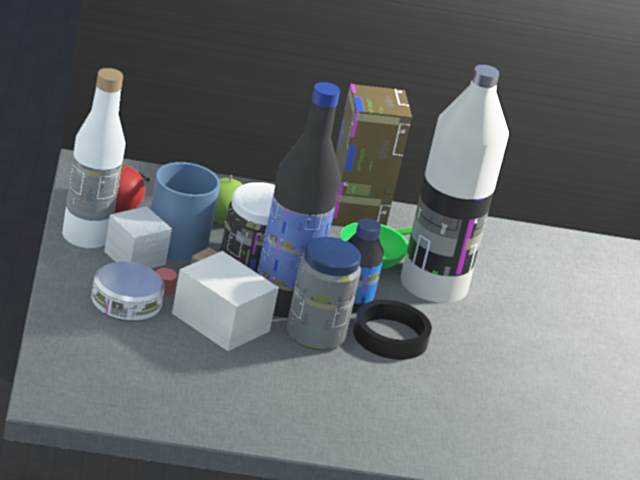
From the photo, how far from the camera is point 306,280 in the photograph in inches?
104.89

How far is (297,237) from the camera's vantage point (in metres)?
2.695

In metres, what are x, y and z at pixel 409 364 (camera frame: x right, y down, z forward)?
(0.108, 0.150, 2.719)

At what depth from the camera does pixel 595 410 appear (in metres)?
2.708

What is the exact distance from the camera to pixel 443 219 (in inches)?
109.77

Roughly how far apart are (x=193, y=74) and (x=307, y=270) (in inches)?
29.30

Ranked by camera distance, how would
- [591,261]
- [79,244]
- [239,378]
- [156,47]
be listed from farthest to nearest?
[156,47]
[591,261]
[79,244]
[239,378]

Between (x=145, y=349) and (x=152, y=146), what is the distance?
2.609 feet

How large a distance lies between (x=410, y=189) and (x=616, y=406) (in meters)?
0.791

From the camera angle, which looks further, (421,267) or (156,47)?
(156,47)

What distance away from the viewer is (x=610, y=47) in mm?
3303

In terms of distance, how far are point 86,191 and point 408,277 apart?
423 mm

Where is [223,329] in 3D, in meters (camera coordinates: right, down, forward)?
(-0.114, 0.106, 2.665)

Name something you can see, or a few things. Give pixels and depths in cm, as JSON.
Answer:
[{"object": "cylinder", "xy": [168, 280], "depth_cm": 273.7}, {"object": "cube", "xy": [138, 238], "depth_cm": 275.0}]

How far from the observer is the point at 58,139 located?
4.322m

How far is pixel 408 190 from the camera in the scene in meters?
3.431

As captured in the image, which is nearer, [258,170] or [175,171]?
[175,171]

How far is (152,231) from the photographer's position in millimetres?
2763
